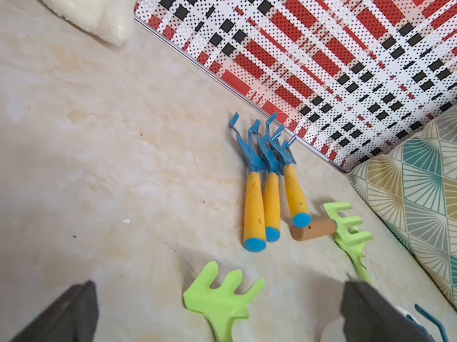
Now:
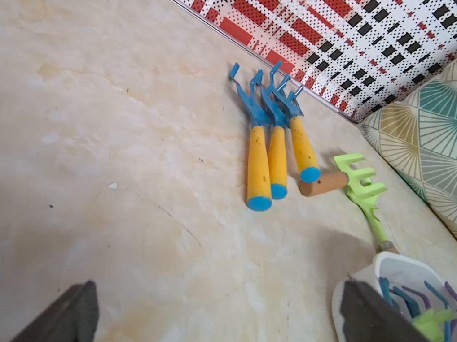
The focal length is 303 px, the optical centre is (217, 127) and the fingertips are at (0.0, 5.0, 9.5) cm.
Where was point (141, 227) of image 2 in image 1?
[149, 260]
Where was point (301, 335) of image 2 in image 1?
out of view
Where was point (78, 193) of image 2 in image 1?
[97, 226]
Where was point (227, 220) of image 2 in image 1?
[225, 259]
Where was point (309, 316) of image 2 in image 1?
out of view
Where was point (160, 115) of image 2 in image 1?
[169, 158]
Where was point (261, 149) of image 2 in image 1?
[257, 194]
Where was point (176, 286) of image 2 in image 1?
[178, 318]
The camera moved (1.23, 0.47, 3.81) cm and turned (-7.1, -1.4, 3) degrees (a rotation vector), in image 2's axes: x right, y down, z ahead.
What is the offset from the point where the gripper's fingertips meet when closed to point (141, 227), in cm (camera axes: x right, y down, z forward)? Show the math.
In image 1: (149, 260)
Lens distortion: small
Corrected for the turn = (149, 260) rotated by (7.1, 1.4, -3) degrees = (165, 220)
Parallax in x = 165 − 141 = 24 px
Pixels from centre = 165 − 217 = -52 px
Depth = (focal length × move right − pixels from centre × move ahead) ÷ parallax = (303 × 1.23 − (-52) × 3.81) ÷ 24 = (372.69 − (-198.12)) ÷ 24 = 570.81 ÷ 24 = 23.8 cm
Right of the camera ≈ -6.0 cm
Down from the camera ≈ 7.4 cm
From the fingertips = (right, down, depth) − fingertips = (-6.0, 7.4, 23.8) − (0.0, 5.0, 9.5) = (-6.0, 2.4, 14.3) cm
Between the fingers? no
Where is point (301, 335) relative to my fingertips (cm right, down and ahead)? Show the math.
In image 1: out of view, so can't triangulate
Depth ≈ 26.9 cm
Right of the camera ≈ 7.4 cm
Down from the camera ≈ 17.4 cm
From the fingertips = (right, down, depth) − fingertips = (7.4, 17.4, 26.9) − (0.0, 5.0, 9.5) = (7.4, 12.4, 17.4) cm
Between the fingers? no
